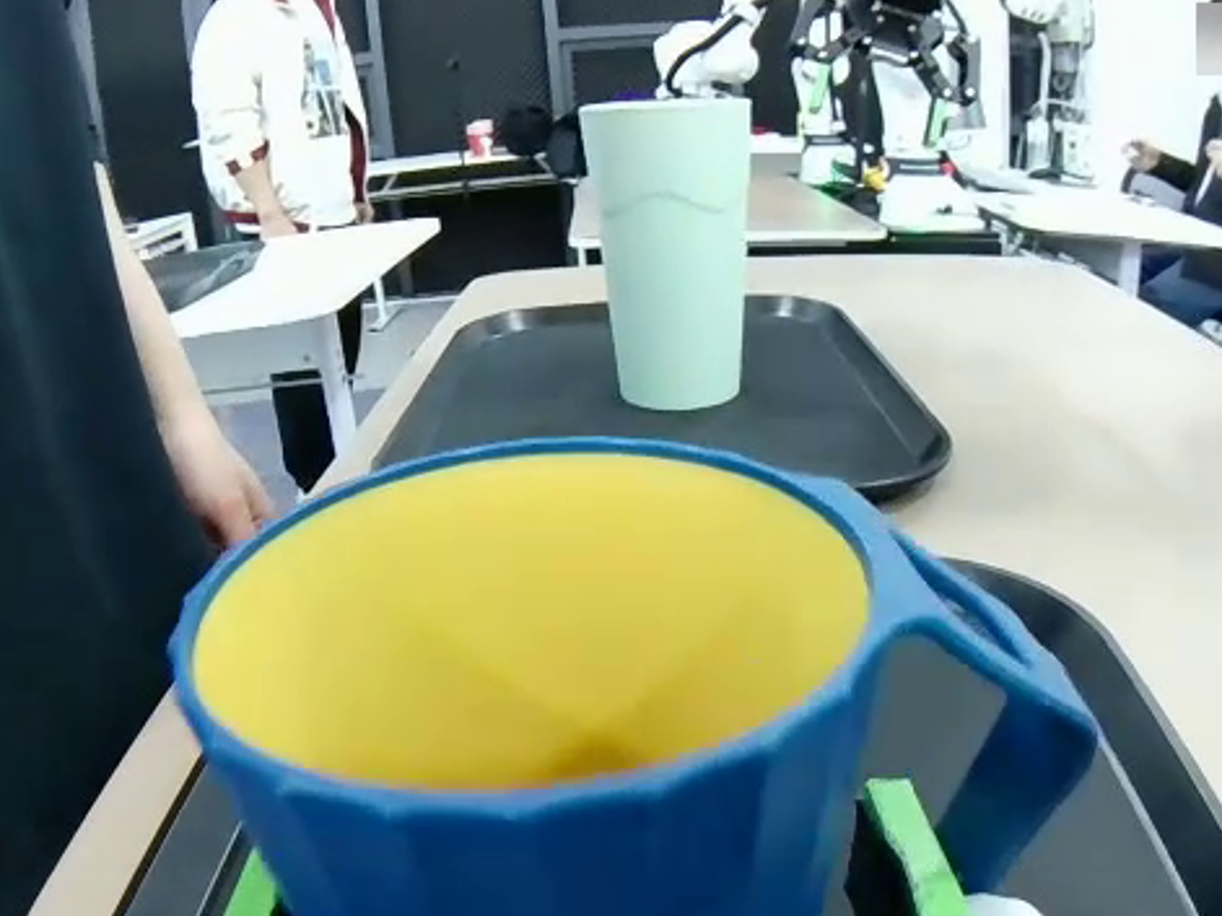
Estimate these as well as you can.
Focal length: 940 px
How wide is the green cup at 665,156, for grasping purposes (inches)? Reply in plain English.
A grasp on the green cup at 665,156 requires a jaw opening of about 2.8 in.
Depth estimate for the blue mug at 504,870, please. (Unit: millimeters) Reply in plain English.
From where the picture was taken, the blue mug at 504,870 is about 72 mm away.
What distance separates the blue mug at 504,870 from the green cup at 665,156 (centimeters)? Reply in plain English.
In the real scene, the blue mug at 504,870 and the green cup at 665,156 are separated by 40.7 cm, point to point.
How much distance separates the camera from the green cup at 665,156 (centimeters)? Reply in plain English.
The camera sees the green cup at 665,156 at a depth of 41.7 cm.
